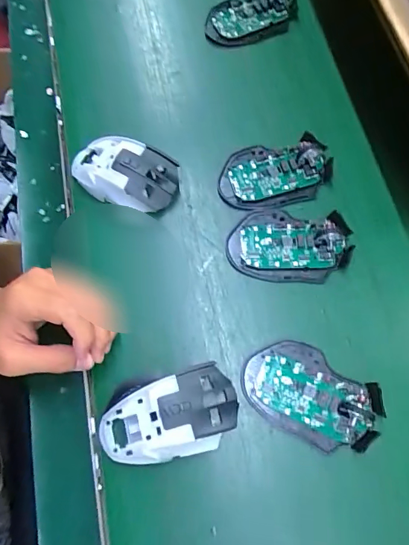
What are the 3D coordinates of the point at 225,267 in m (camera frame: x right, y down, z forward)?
(0.021, -0.004, 0.390)

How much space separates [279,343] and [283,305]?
0.04 metres

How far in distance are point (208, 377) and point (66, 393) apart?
0.430ft

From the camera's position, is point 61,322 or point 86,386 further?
point 86,386

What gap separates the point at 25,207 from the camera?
425 mm

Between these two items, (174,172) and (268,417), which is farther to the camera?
(174,172)

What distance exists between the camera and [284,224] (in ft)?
1.29

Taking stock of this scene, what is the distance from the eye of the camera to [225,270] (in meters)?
0.39

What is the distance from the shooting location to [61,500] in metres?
0.35

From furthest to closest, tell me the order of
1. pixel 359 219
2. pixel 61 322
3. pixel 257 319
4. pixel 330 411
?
1. pixel 359 219
2. pixel 257 319
3. pixel 330 411
4. pixel 61 322

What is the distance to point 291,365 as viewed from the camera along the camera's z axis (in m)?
0.35

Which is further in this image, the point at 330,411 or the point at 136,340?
the point at 136,340

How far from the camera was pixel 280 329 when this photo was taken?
37.0 cm

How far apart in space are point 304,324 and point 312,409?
74 mm

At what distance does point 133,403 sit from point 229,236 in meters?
0.18

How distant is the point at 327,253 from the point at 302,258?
0.075 ft

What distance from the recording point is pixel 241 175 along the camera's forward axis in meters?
0.41

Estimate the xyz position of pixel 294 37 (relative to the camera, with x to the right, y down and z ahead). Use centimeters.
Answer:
(10.4, -27.3, 47.1)

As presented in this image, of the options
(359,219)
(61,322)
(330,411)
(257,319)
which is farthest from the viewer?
(359,219)

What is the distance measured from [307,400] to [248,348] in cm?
6.6

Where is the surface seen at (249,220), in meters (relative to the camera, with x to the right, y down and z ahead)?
(0.044, -0.051, 0.401)

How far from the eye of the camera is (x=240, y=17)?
0.49m

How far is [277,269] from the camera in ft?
1.26
